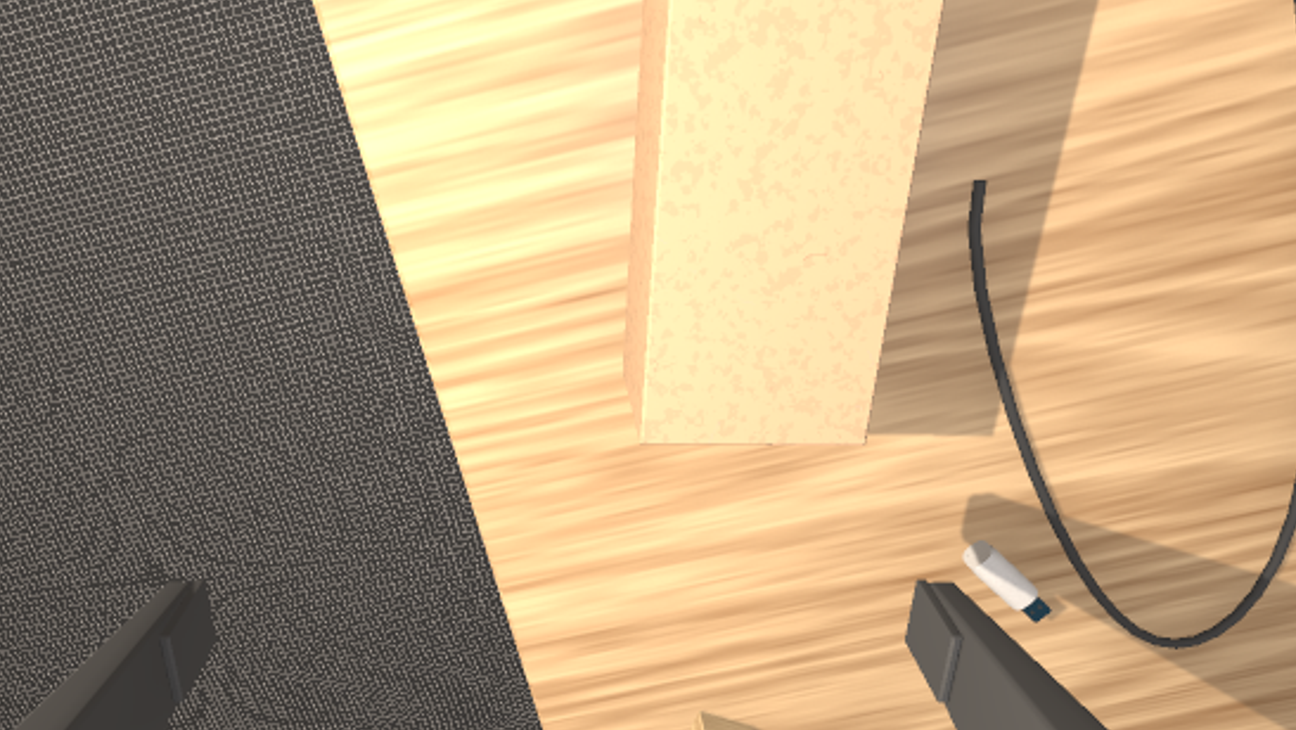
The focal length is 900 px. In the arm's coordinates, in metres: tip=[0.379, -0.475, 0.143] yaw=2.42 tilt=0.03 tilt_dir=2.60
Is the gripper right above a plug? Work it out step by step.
Plug: at (1005, 579)
Spot straight below the gripper: (546, 280)
Gap right in the image ≈ 0.177 m
Gap up in the image ≈ -0.116 m
Image right, in the arm's axes = (cos(yaw), sin(yaw)) = (cos(2.42), sin(2.42)) = (-0.751, 0.661)
Image up, in the arm's axes = (-sin(yaw), cos(yaw)) = (-0.661, -0.751)
Move = gap right × image right + gap up × image up = 0.177 × (-0.751, 0.661) + (-0.116) × (-0.661, -0.751) = (-0.056, 0.204) m
Goal = tip + move = (0.379, -0.475) + (-0.056, 0.204) = (0.323, -0.271) m
Length of the move = √((-0.056)² + 0.204²) = 0.212 m
Lined up (within 0.02 m)? 0.212 ≥ 0.02, so no
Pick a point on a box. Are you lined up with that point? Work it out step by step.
Box: at (771, 193)
Spot straight below the gripper: (546, 280)
Gap right in the image ≈ 0.058 m
Gap up in the image ≈ 0.039 m
Image right, in the arm's axes = (cos(yaw), sin(yaw)) = (cos(2.42), sin(2.42)) = (-0.751, 0.661)
Image up, in the arm's axes = (-sin(yaw), cos(yaw)) = (-0.661, -0.751)
Move = gap right × image right + gap up × image up = 0.058 × (-0.751, 0.661) + 0.039 × (-0.661, -0.751) = (-0.069, 0.009) m
Goal = tip + move = (0.379, -0.475) + (-0.069, 0.009) = (0.310, -0.466) m
Length of the move = √((-0.069)² + 0.009²) = 0.070 m
Lined up (within 0.02 m)? 0.070 ≥ 0.02, so no
